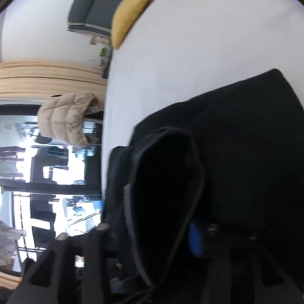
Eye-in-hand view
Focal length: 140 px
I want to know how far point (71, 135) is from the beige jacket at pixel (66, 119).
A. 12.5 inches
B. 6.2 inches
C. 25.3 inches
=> B. 6.2 inches
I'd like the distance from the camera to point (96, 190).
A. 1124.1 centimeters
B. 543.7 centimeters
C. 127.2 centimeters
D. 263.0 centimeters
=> C. 127.2 centimeters
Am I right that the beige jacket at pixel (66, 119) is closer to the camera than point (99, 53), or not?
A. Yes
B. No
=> A. Yes
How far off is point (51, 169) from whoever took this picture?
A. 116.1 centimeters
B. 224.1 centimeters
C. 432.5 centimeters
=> B. 224.1 centimeters
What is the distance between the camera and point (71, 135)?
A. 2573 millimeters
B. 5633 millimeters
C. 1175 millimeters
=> C. 1175 millimeters
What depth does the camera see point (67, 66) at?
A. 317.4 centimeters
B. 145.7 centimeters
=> B. 145.7 centimeters
